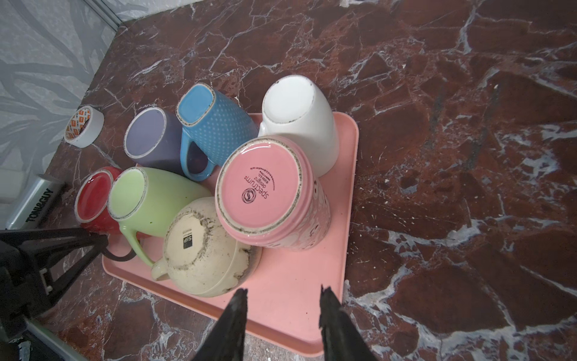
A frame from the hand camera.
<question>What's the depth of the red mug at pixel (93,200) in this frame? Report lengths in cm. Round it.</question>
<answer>It's 27 cm away.</answer>
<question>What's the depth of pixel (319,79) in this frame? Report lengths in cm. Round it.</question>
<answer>It's 32 cm away.</answer>
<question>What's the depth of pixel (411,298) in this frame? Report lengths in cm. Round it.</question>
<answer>It's 20 cm away.</answer>
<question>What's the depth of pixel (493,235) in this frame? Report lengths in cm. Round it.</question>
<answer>It's 20 cm away.</answer>
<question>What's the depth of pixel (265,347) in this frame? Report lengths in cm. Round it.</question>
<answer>It's 23 cm away.</answer>
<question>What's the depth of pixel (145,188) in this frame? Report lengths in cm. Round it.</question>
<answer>It's 22 cm away.</answer>
